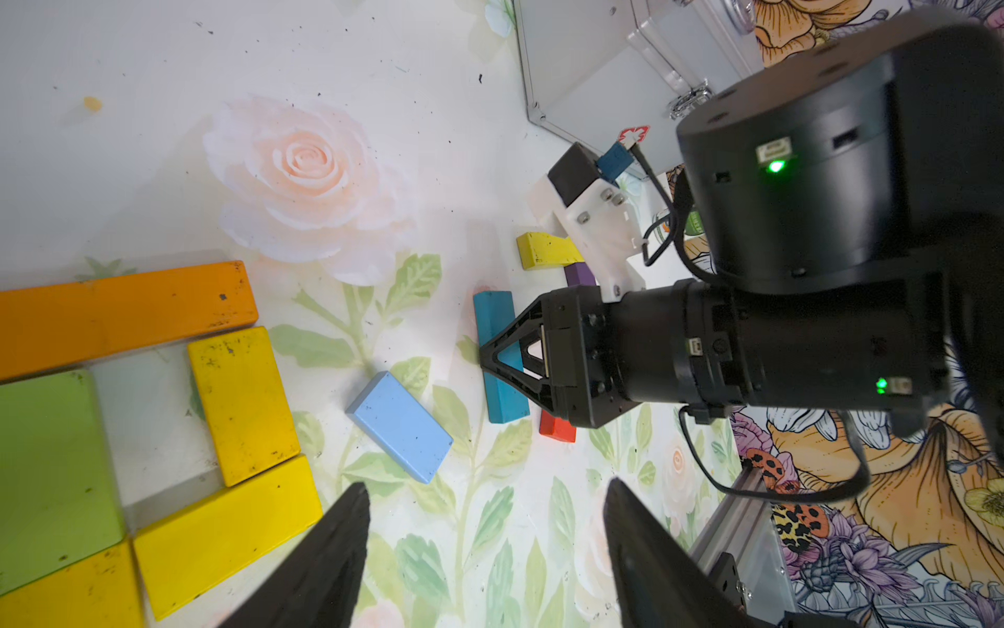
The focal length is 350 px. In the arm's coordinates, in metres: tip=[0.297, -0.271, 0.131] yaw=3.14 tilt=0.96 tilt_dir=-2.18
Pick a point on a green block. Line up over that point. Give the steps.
Green block: at (78, 519)
Where the gripper would land: (344, 455)
Error right in the image ≈ -0.092 m
Error up in the image ≈ -0.010 m
Image right, in the arm's axes = (cos(yaw), sin(yaw)) = (cos(3.14), sin(3.14)) = (-1.000, 0.002)
Image up, in the arm's axes = (-sin(yaw), cos(yaw)) = (-0.002, -1.000)
Move = error right * image right + error up * image up = -0.092 * (-1.000, 0.002) + (-0.010) * (-0.002, -1.000) = (0.092, 0.010) m
Goal = tip + move = (0.297, -0.271) + (0.092, 0.010) = (0.389, -0.261) m
Distance to move = sqrt(0.092^2 + 0.010^2) = 0.093 m
Lined up before moving (within 0.02 m)? 0.093 >= 0.02, so no
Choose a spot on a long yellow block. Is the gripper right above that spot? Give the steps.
Long yellow block: at (210, 539)
Where the gripper would land: (344, 455)
Error right in the image ≈ -0.054 m
Error up in the image ≈ -0.024 m
Image right, in the arm's axes = (cos(yaw), sin(yaw)) = (cos(3.14), sin(3.14)) = (-1.000, 0.002)
Image up, in the arm's axes = (-sin(yaw), cos(yaw)) = (-0.002, -1.000)
Move = error right * image right + error up * image up = -0.054 * (-1.000, 0.002) + (-0.024) * (-0.002, -1.000) = (0.054, 0.024) m
Goal = tip + move = (0.297, -0.271) + (0.054, 0.024) = (0.351, -0.247) m
Distance to move = sqrt(0.054^2 + 0.024^2) = 0.059 m
Lined up (within 0.02 m)? 0.059 >= 0.02, so no
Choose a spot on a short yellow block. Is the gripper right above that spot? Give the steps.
Short yellow block: at (85, 596)
Where the gripper would land: (344, 455)
Error right in the image ≈ -0.086 m
Error up in the image ≈ -0.033 m
Image right, in the arm's axes = (cos(yaw), sin(yaw)) = (cos(3.14), sin(3.14)) = (-1.000, 0.002)
Image up, in the arm's axes = (-sin(yaw), cos(yaw)) = (-0.002, -1.000)
Move = error right * image right + error up * image up = -0.086 * (-1.000, 0.002) + (-0.033) * (-0.002, -1.000) = (0.086, 0.033) m
Goal = tip + move = (0.297, -0.271) + (0.086, 0.033) = (0.383, -0.238) m
Distance to move = sqrt(0.086^2 + 0.033^2) = 0.092 m
Lined up (within 0.02 m)? 0.092 >= 0.02, so no
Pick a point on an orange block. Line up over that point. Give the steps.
Orange block: at (110, 315)
Where the gripper would land: (344, 455)
Error right in the image ≈ -0.098 m
Error up in the image ≈ 0.057 m
Image right, in the arm's axes = (cos(yaw), sin(yaw)) = (cos(3.14), sin(3.14)) = (-1.000, 0.002)
Image up, in the arm's axes = (-sin(yaw), cos(yaw)) = (-0.002, -1.000)
Move = error right * image right + error up * image up = -0.098 * (-1.000, 0.002) + 0.057 * (-0.002, -1.000) = (0.098, -0.057) m
Goal = tip + move = (0.297, -0.271) + (0.098, -0.057) = (0.395, -0.328) m
Distance to move = sqrt(0.098^2 + (-0.057)^2) = 0.113 m
Lined up before moving (within 0.02 m)? 0.113 >= 0.02, so no
